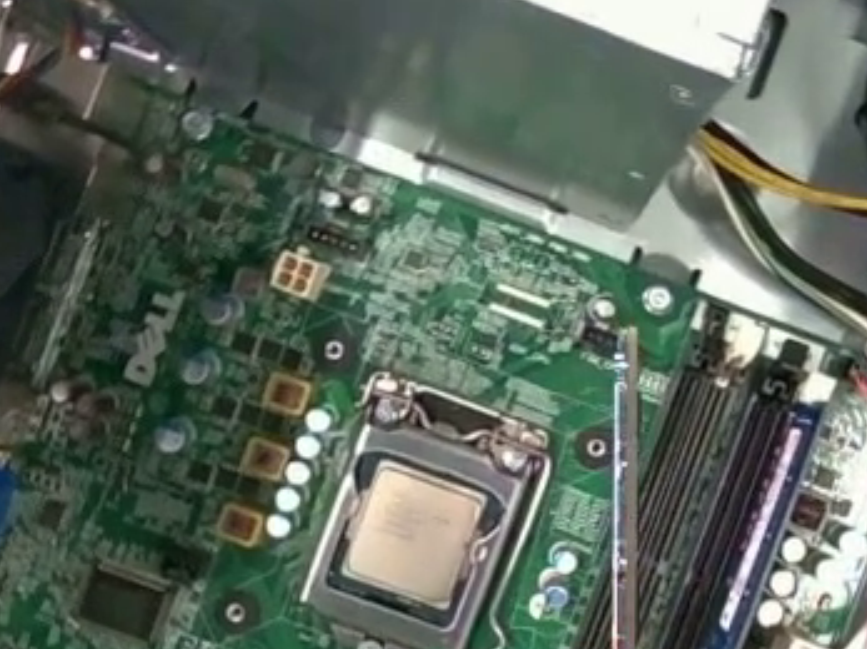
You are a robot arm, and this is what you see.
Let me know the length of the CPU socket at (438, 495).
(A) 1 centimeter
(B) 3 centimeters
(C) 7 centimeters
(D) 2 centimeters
(C) 7 centimeters
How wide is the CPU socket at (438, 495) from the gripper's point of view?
5 centimeters
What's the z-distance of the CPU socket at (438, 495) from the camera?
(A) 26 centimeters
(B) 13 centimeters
(A) 26 centimeters
